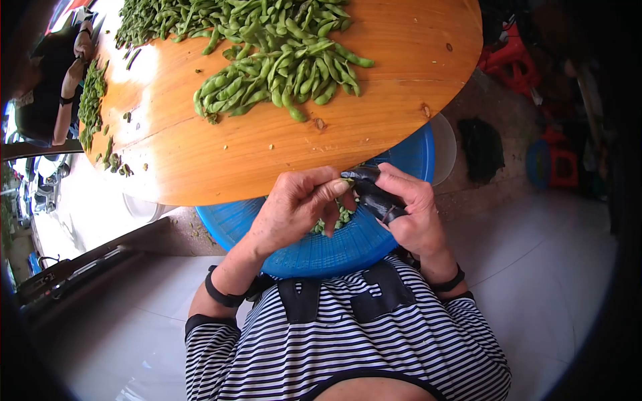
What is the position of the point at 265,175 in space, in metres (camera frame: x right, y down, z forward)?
(-0.060, -0.019, 0.270)

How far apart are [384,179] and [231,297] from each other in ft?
0.846

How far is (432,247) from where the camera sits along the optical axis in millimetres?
188

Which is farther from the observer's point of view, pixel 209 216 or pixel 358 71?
pixel 209 216

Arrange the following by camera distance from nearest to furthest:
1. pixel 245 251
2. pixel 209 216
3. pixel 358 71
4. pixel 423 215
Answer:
1. pixel 423 215
2. pixel 245 251
3. pixel 358 71
4. pixel 209 216

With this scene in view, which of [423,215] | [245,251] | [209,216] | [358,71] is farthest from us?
[209,216]

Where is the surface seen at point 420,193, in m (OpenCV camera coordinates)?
(0.114, 0.004, 0.190)

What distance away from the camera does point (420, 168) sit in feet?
0.972

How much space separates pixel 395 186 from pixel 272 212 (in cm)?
13.0

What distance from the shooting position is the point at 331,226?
24.7 cm

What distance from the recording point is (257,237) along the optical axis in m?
0.207

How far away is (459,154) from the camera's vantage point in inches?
39.84

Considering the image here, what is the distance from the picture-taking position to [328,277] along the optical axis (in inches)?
11.68

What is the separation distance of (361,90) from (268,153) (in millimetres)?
153

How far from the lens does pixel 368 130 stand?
0.257 metres

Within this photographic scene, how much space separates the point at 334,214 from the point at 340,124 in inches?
4.58

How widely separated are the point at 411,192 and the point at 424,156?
134 mm

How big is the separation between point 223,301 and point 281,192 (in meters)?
0.196

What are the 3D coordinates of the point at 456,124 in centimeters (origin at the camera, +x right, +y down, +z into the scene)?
(89.7, -39.6, 97.7)

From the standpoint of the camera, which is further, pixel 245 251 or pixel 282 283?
pixel 282 283

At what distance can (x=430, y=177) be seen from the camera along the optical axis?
281 mm

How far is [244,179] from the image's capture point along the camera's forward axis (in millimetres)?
272

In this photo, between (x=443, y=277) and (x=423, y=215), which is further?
(x=443, y=277)
